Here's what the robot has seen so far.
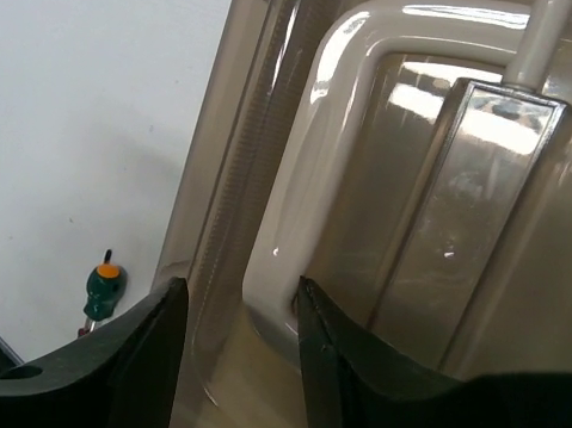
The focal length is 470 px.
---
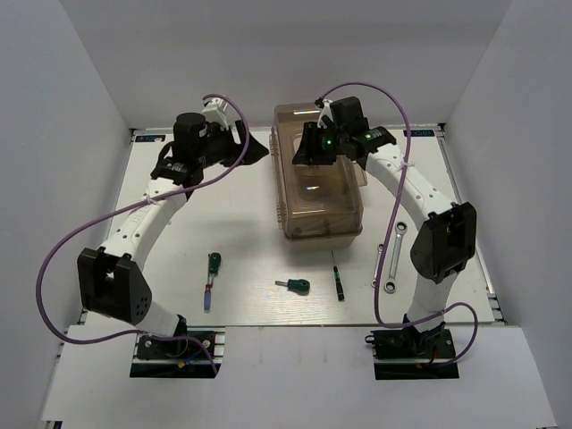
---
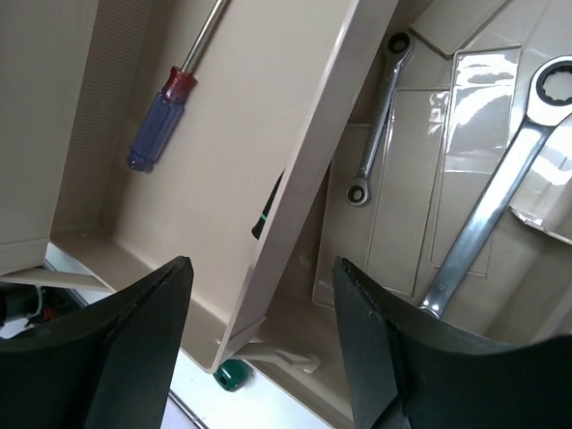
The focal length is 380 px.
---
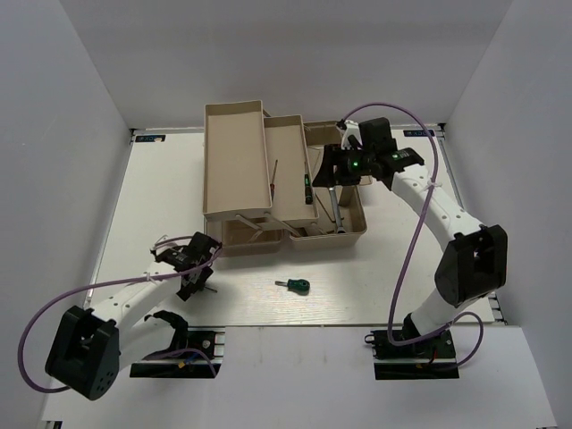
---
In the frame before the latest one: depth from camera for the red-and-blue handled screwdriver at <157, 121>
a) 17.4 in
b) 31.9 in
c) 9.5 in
c) 9.5 in

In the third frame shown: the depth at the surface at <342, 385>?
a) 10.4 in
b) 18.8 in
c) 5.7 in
a) 10.4 in

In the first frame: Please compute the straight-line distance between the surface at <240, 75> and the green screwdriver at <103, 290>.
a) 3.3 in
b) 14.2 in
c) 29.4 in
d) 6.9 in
b) 14.2 in

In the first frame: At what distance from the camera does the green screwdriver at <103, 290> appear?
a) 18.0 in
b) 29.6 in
a) 18.0 in

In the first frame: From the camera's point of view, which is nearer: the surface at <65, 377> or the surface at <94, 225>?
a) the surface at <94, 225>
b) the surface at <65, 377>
b) the surface at <65, 377>

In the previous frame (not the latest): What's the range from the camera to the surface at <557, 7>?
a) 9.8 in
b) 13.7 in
a) 9.8 in

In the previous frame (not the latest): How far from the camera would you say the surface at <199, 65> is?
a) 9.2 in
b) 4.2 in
a) 9.2 in

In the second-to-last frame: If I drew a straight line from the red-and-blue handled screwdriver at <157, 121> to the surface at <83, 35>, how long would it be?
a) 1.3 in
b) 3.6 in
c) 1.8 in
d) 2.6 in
d) 2.6 in

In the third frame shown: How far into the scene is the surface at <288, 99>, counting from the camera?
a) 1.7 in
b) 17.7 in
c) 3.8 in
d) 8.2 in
d) 8.2 in

